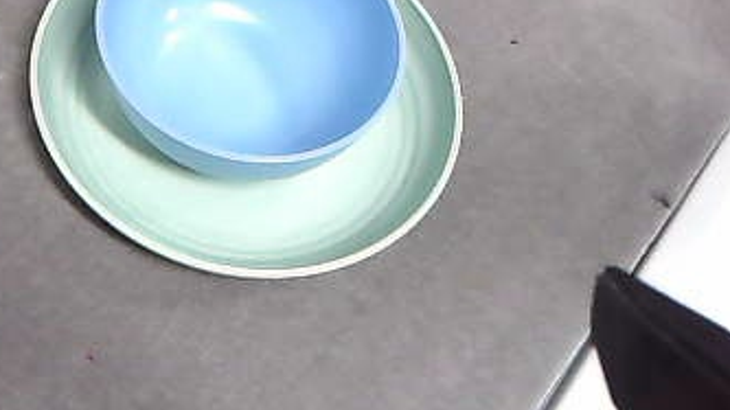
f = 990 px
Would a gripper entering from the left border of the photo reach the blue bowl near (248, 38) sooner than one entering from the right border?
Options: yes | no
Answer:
yes
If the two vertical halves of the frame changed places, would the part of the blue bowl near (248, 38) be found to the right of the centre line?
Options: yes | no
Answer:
yes
